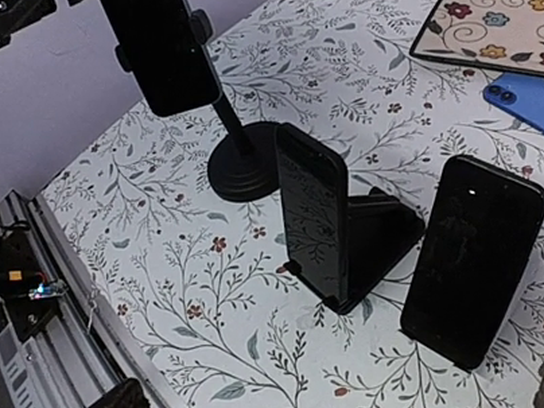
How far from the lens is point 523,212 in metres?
0.236

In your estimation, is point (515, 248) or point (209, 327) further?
point (209, 327)

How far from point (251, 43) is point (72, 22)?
0.986ft

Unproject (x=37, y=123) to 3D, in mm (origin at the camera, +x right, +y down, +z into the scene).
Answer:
(-399, -127, 698)

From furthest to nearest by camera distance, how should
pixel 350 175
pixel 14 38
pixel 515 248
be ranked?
pixel 14 38 > pixel 350 175 > pixel 515 248

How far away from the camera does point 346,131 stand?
511 millimetres

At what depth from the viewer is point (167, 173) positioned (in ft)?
1.909

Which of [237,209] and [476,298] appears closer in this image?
[476,298]

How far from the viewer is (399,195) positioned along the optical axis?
43.2 cm

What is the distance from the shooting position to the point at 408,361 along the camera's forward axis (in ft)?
1.099

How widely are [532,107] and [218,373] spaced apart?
414 mm

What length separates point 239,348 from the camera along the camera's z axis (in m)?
0.398

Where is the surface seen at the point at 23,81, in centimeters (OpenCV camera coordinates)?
(-40.6, -18.6, 65.1)

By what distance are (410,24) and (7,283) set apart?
64.3 centimetres

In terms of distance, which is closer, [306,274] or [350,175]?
[306,274]

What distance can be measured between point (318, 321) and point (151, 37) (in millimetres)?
275

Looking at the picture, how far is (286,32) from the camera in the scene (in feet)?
2.274

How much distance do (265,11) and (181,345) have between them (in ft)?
1.933

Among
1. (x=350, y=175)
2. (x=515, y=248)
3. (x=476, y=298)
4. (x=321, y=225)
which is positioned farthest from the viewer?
(x=350, y=175)

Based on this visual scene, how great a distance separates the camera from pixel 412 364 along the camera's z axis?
0.332m

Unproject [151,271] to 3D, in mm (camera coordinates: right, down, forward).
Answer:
(-132, 74, 489)

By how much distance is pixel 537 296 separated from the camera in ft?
1.052

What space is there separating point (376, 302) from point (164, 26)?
11.28 inches
